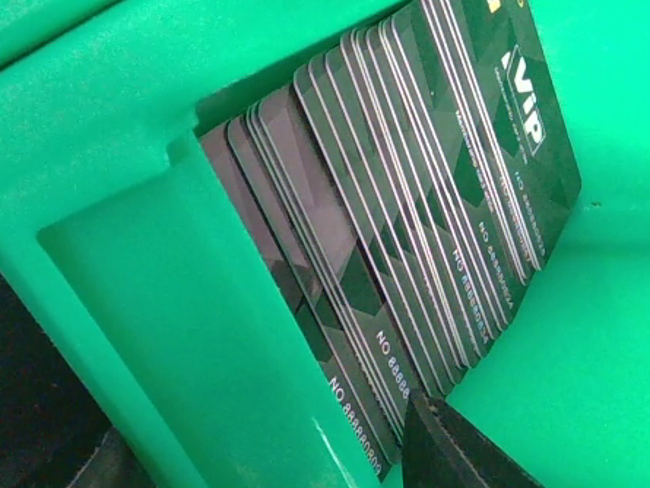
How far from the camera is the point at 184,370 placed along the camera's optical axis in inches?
2.83

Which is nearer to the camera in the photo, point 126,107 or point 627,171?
point 126,107

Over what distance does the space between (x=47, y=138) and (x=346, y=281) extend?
0.083 metres

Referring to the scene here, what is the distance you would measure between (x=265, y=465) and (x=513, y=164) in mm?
133

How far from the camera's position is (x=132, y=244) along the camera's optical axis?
0.215 ft

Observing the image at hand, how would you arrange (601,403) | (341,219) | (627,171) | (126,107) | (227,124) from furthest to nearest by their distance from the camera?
(627,171)
(601,403)
(341,219)
(227,124)
(126,107)

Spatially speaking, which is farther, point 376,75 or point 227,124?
point 376,75

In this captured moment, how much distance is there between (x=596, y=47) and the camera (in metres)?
0.184

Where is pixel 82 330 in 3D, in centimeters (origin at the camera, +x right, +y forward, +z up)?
(-3.0, 6.8, -1.1)

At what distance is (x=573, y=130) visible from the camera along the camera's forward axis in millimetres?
204

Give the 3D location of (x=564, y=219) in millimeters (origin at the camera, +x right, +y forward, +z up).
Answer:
(85, 211, 9)

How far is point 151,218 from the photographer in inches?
2.56

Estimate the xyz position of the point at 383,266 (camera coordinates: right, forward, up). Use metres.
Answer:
(0.014, 0.140, -0.005)

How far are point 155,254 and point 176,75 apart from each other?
0.021m

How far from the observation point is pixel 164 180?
2.51 inches

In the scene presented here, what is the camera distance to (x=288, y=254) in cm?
12.0

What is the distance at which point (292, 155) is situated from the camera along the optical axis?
11.8 cm

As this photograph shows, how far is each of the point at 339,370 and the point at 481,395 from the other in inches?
2.13

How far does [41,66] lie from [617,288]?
18.2 centimetres

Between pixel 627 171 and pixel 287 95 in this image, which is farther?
pixel 627 171

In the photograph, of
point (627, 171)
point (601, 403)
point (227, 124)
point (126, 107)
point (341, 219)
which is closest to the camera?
point (126, 107)

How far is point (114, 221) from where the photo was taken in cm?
6.4

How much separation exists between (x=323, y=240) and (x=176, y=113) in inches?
2.73
